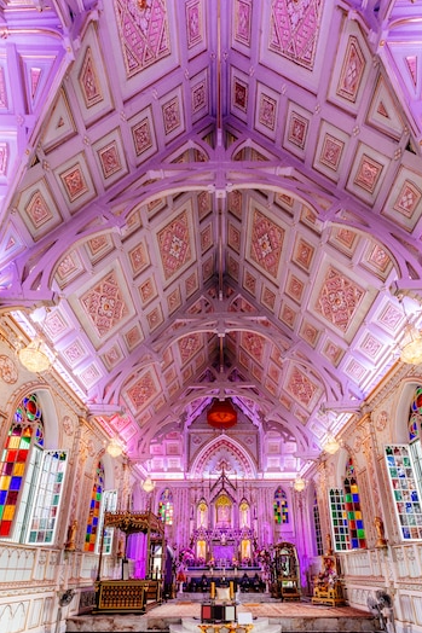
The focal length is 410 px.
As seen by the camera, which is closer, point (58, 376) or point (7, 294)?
point (7, 294)

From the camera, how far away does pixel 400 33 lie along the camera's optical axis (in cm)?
575

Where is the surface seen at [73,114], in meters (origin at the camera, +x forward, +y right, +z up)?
(7.27, -2.44, 3.60)

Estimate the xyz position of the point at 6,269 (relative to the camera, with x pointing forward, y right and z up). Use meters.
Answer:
(7.83, -3.87, 0.88)

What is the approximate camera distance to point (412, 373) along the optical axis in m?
9.06

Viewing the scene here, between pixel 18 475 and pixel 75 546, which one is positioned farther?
pixel 75 546

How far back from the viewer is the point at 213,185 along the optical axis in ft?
31.3

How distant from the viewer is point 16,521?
9.14 metres

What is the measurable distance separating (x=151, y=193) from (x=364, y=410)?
835 centimetres

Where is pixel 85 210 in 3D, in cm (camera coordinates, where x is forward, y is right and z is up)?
(900, -275, 232)

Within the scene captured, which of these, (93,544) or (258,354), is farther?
(258,354)

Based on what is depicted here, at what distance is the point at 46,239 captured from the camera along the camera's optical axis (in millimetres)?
8460

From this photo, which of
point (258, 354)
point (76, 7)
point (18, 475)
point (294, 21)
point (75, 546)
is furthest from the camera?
point (258, 354)

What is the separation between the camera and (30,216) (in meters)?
7.90

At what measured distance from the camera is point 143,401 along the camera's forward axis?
55.0 feet

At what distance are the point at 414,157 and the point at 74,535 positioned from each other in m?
11.8

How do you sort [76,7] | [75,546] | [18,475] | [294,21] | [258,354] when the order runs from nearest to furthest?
[76,7], [294,21], [18,475], [75,546], [258,354]

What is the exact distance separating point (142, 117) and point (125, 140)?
2.00ft

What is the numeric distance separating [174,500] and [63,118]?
1955 cm

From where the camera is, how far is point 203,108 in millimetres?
10320

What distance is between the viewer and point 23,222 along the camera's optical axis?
7825 mm

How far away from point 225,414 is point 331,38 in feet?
47.7

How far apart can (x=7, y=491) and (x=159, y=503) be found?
551 inches
